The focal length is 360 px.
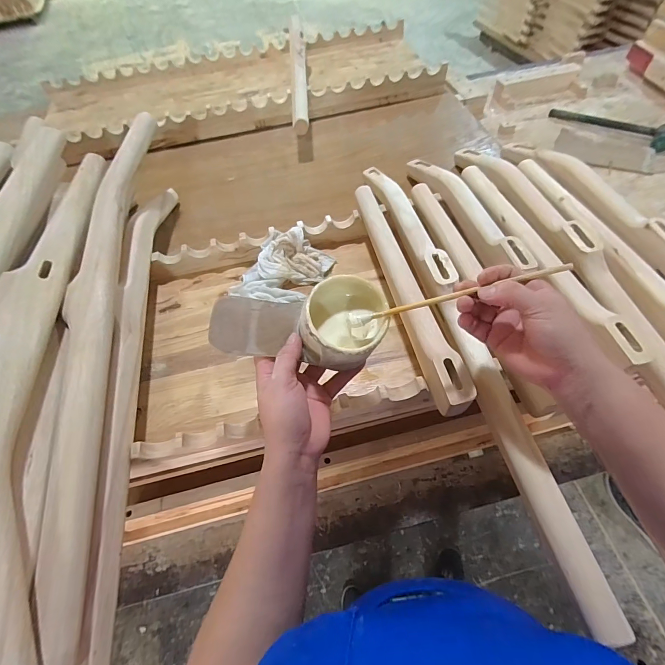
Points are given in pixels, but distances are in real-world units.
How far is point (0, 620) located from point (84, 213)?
1.714ft

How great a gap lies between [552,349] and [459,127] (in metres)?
0.78

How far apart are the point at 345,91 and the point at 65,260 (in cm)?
76.2

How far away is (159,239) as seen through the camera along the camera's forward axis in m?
0.73

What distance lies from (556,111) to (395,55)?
1.711 feet

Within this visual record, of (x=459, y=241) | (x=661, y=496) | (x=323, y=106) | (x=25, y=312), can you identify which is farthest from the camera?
(x=323, y=106)

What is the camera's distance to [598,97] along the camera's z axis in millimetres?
1133

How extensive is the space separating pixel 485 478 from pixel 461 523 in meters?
0.75

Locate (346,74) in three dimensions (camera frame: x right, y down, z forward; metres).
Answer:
(0.040, -0.730, 1.010)

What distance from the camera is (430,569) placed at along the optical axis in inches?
44.95

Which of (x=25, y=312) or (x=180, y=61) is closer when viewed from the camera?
(x=25, y=312)

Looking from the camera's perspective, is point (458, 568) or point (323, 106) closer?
point (323, 106)

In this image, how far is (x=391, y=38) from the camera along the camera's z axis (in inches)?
42.96

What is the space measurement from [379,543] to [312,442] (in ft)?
3.58

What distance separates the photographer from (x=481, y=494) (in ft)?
1.93

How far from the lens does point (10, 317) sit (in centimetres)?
40.2

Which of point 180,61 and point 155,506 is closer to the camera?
point 155,506

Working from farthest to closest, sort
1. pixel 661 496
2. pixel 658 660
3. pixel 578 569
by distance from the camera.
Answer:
pixel 658 660
pixel 578 569
pixel 661 496

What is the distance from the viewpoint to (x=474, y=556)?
1156 mm

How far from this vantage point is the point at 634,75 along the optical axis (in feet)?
3.88

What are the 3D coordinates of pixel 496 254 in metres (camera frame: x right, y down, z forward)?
(0.229, -0.109, 0.498)

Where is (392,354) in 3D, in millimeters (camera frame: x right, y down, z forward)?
(88, 32, 519)

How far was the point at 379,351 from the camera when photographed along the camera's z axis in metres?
0.52
